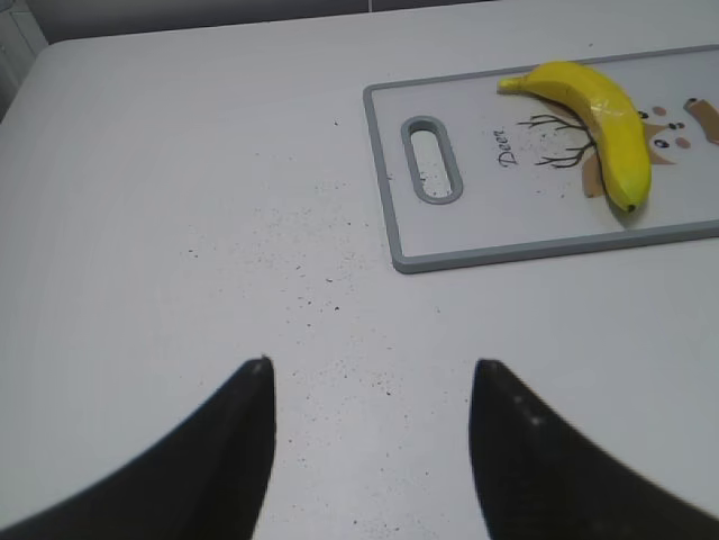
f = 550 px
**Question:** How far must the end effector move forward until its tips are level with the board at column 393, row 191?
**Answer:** roughly 341 millimetres

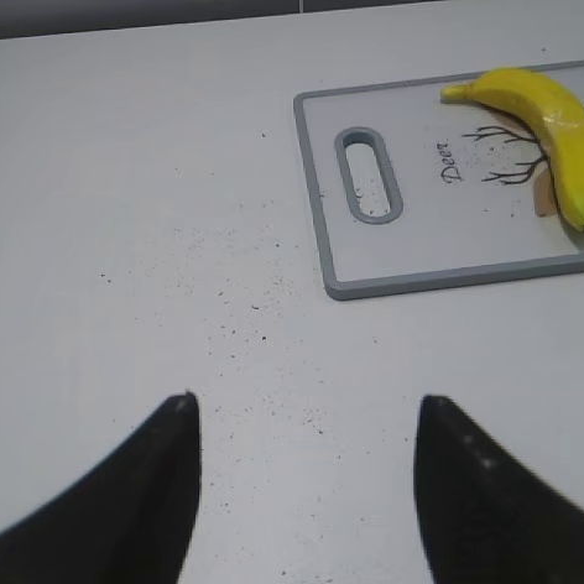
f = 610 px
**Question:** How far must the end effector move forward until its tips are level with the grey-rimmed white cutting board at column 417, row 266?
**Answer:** roughly 290 millimetres

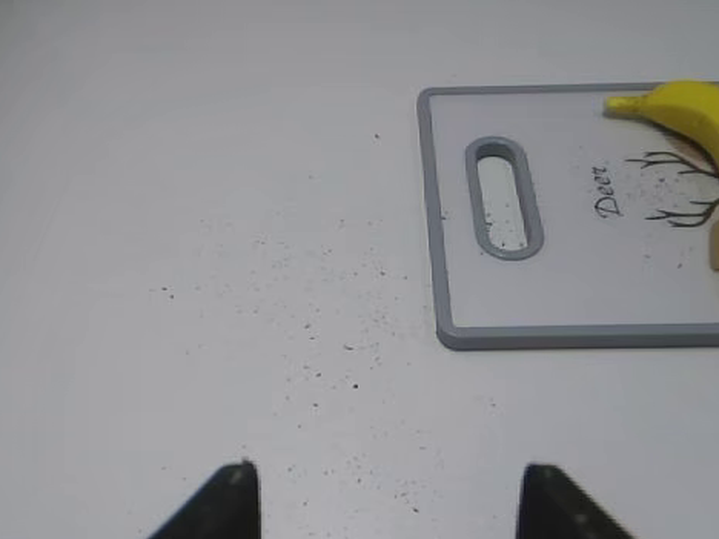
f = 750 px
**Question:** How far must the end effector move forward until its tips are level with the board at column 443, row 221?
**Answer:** roughly 350 millimetres

